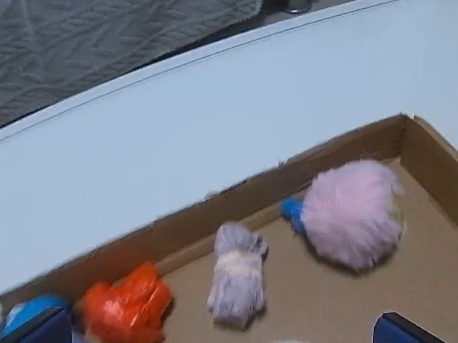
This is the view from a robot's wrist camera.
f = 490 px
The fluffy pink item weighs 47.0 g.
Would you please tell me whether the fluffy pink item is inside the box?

Yes, the fluffy pink item is inside the box.

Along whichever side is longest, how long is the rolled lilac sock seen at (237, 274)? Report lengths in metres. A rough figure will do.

0.06 metres.

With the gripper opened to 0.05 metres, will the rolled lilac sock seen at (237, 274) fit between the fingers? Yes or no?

Yes.

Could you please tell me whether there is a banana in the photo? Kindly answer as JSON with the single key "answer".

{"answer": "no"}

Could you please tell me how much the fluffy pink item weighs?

The fluffy pink item weighs 47.0 g.

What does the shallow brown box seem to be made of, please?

Brown cardboard

